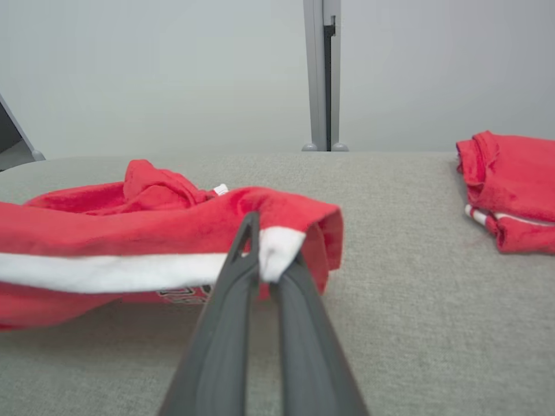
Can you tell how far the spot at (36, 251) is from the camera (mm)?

approx. 123 mm

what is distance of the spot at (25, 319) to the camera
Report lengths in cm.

approx. 14.5 cm

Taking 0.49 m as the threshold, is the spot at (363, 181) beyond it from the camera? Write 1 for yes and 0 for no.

0

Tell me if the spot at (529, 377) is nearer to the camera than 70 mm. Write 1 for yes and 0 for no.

0

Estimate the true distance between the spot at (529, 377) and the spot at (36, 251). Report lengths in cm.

approx. 24.8 cm

